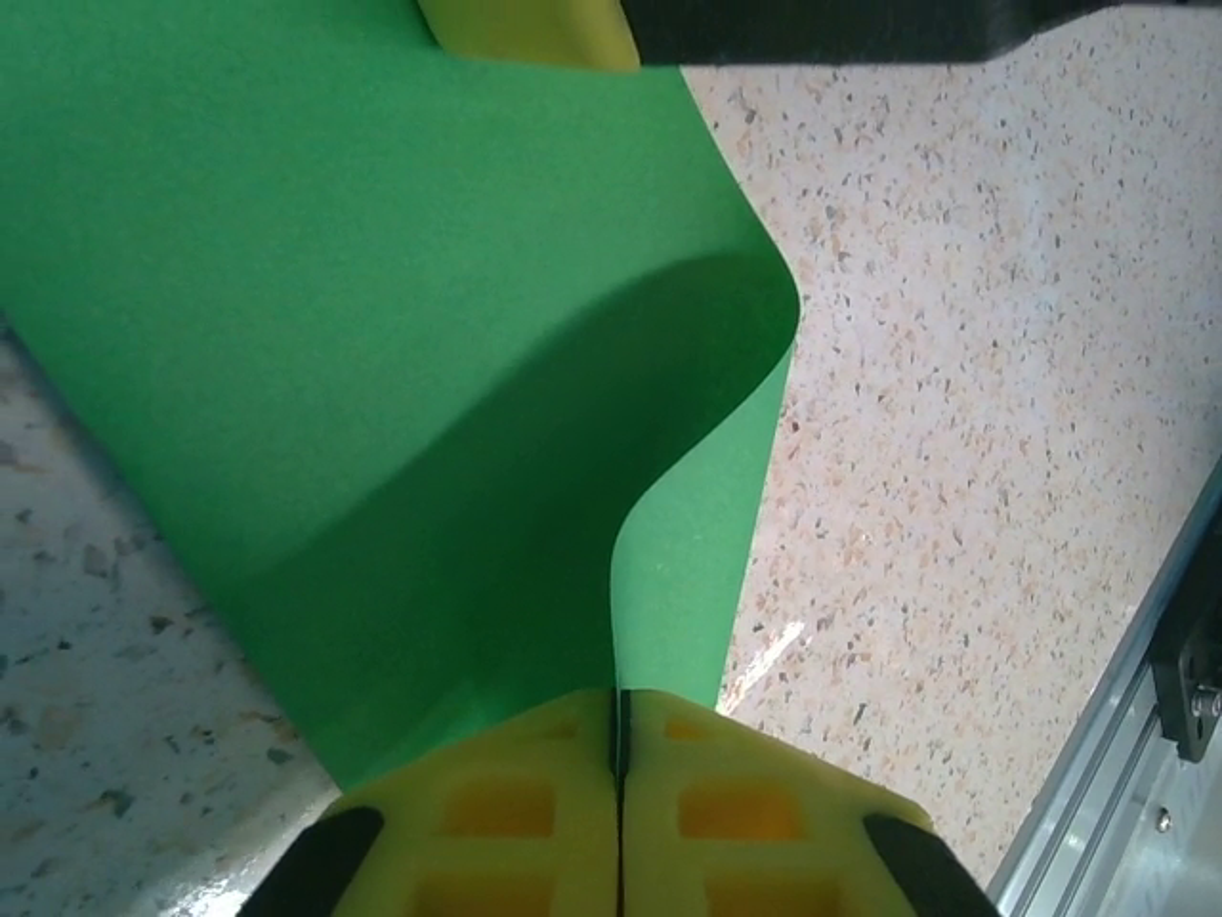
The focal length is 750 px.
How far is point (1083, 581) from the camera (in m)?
0.247
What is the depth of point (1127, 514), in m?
0.267
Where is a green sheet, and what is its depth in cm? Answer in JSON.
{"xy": [422, 329], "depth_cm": 10.1}
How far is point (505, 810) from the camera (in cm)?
6.9
